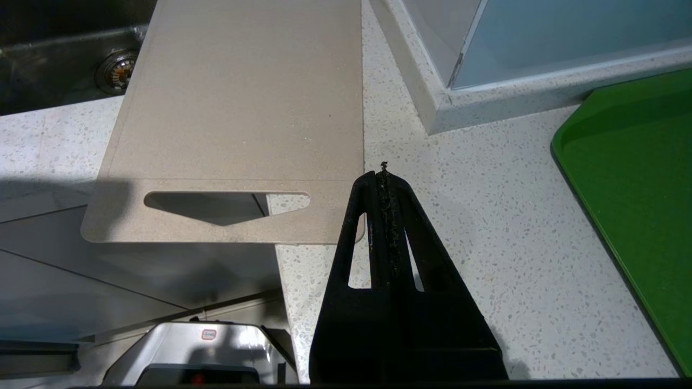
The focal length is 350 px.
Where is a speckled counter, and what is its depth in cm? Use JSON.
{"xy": [486, 216], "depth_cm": 30.1}
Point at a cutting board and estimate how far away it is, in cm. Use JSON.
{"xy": [243, 108], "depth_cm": 35.0}
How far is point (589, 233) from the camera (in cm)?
30.0
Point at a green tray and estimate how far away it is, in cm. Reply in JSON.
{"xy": [638, 178], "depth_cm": 33.1}
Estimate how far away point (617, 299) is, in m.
0.276
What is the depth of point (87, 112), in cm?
35.9
